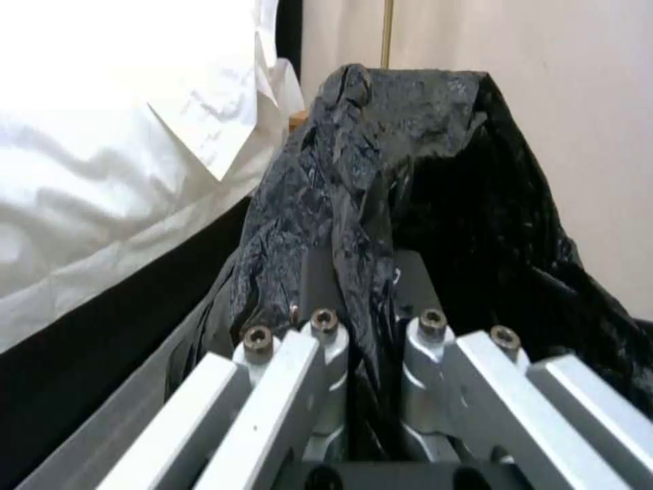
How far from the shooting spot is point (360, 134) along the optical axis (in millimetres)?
137

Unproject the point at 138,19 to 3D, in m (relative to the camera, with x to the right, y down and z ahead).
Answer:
(-0.247, -0.223, 0.435)

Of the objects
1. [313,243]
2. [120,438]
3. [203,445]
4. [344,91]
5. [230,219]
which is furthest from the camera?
[230,219]

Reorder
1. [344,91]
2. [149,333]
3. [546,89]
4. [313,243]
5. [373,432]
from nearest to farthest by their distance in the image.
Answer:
1. [373,432]
2. [313,243]
3. [344,91]
4. [149,333]
5. [546,89]

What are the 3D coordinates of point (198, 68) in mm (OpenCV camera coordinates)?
(-174, -181, 454)

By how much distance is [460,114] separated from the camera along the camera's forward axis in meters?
0.152

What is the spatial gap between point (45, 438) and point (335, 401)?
46.5 cm

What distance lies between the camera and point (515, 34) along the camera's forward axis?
840mm

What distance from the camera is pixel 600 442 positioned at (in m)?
0.065

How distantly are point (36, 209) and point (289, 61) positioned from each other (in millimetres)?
802

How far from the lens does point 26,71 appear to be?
31.1cm

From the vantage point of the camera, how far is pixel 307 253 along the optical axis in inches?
4.73

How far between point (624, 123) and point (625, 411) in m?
1.043

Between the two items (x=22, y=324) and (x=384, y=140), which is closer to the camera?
(x=384, y=140)

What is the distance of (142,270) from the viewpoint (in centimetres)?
48.1

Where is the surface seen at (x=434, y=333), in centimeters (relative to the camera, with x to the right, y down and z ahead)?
(3.0, 1.8, 9.2)

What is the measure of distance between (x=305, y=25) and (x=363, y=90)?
0.958 metres

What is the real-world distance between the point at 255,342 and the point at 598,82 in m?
1.051

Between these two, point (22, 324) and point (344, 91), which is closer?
point (344, 91)

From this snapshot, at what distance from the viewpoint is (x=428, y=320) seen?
94 millimetres

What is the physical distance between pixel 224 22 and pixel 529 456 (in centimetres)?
54.4

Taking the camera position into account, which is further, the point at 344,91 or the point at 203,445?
the point at 344,91

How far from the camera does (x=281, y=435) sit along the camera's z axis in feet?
0.220
